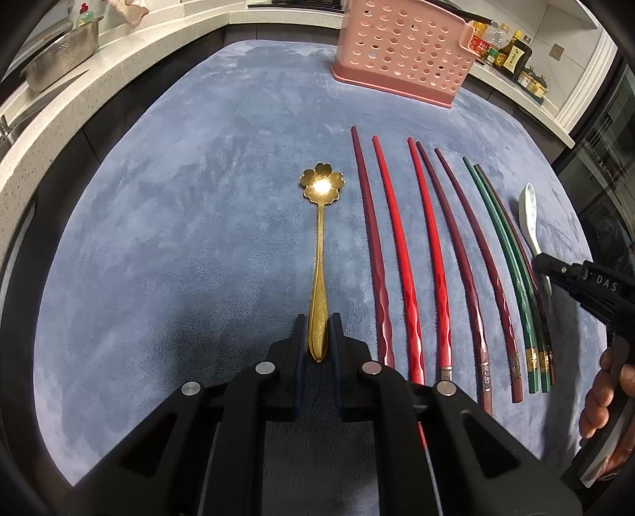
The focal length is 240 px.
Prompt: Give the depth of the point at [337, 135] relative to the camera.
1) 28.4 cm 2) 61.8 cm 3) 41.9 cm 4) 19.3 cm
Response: 4

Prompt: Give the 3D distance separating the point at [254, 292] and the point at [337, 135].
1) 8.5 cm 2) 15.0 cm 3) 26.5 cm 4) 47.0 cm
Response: 2

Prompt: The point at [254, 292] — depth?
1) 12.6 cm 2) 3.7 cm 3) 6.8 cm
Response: 1

